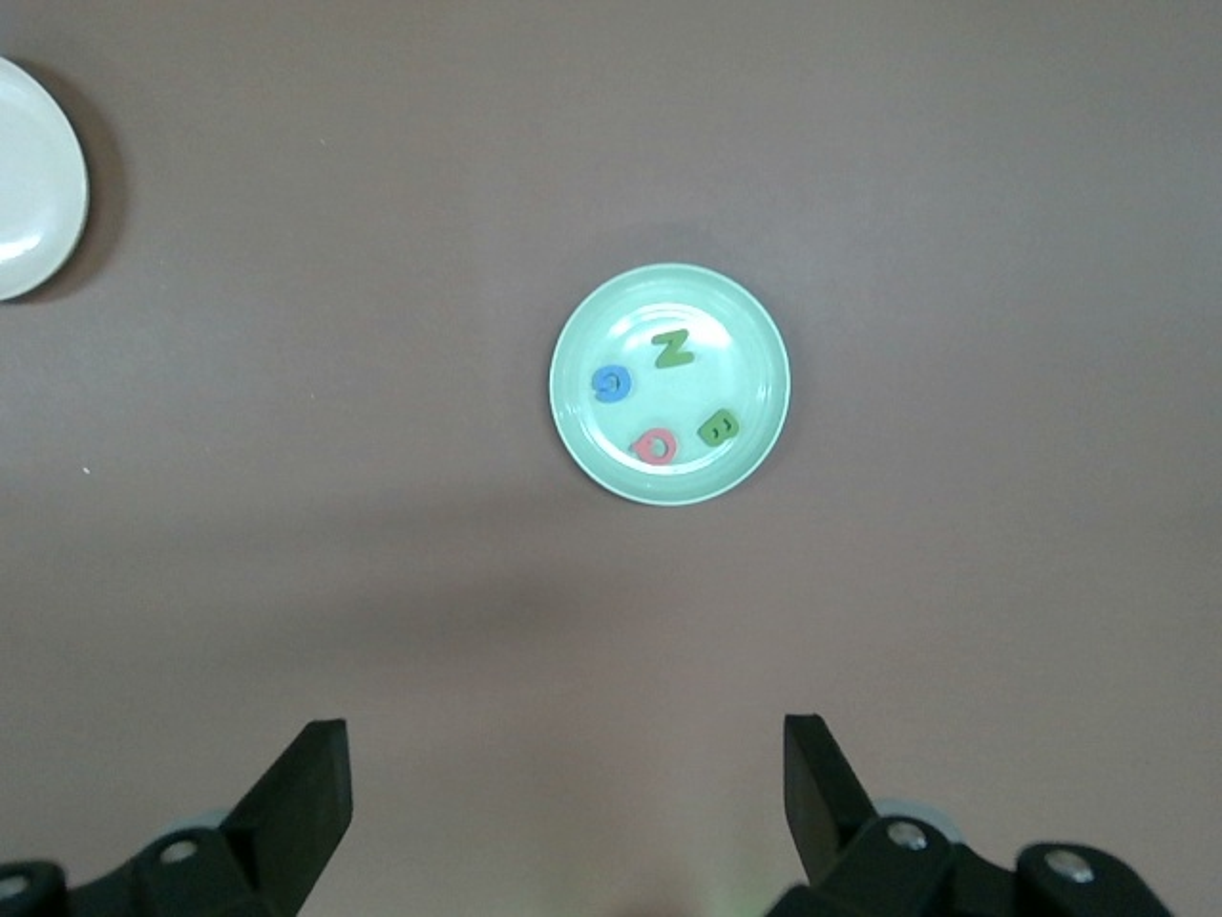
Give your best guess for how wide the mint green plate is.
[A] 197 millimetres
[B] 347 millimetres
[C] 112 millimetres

[A] 197 millimetres

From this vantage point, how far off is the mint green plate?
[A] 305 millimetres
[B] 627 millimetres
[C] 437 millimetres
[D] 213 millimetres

[B] 627 millimetres

